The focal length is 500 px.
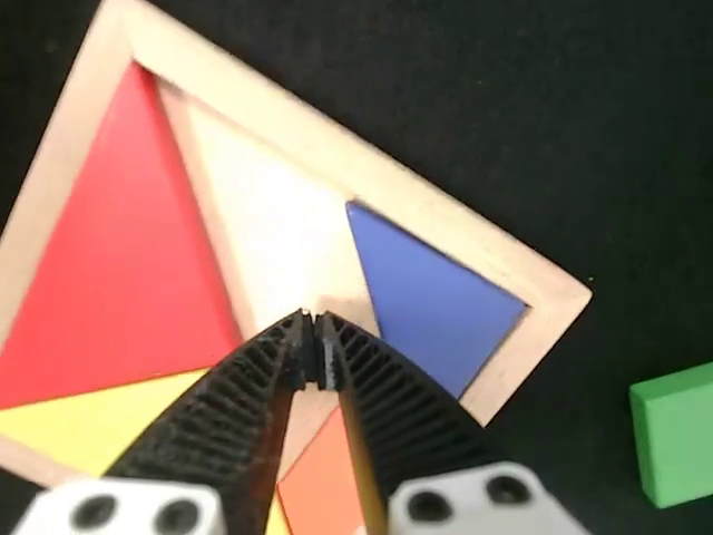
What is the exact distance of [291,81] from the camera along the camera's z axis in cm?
11.2

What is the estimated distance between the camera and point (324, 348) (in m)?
0.12

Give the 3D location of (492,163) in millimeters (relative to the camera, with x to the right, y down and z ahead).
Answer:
(33, -22, 117)

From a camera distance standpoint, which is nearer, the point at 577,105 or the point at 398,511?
the point at 398,511

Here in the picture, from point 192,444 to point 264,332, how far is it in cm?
3.3

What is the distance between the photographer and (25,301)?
0.12 meters

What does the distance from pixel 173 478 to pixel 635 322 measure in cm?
11.4

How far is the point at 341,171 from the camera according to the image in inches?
4.48

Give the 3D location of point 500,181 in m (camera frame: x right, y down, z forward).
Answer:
(0.035, -0.018, 0.119)

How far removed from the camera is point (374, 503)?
0.08 m

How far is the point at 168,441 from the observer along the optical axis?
3.41 inches

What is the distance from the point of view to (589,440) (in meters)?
0.14

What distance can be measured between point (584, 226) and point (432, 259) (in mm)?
38

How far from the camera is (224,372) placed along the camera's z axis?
0.338 ft

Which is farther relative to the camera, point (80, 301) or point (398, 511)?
point (80, 301)

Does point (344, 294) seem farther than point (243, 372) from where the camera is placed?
Yes
